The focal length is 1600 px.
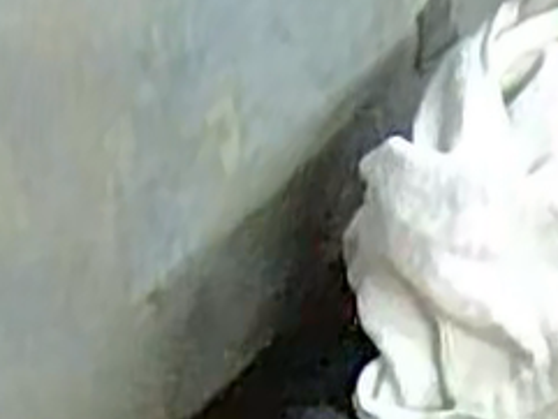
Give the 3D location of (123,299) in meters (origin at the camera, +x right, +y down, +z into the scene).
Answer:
(-0.071, 0.042, 0.744)

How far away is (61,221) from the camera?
688mm

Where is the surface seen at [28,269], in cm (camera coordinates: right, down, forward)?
(-10.5, 2.5, 68.4)

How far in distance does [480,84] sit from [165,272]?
17.8 cm

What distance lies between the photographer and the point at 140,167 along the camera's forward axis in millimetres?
716

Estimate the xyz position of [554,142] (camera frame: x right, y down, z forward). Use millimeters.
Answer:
(113, -28, 648)

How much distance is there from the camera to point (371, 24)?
77.9 cm

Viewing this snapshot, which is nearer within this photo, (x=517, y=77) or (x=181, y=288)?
(x=517, y=77)

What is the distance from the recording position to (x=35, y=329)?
702 mm

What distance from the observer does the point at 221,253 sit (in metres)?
0.775

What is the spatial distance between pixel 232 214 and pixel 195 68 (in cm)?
8.5

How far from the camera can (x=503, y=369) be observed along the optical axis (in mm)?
657

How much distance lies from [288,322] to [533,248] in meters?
0.199

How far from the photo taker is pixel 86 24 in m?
0.645

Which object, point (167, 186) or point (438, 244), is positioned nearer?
point (438, 244)

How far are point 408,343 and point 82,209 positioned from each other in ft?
0.499

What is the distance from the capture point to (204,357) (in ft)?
2.597

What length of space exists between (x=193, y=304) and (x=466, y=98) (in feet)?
0.597

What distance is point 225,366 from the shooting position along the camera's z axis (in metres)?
0.798

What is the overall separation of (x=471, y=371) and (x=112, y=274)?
0.175 meters
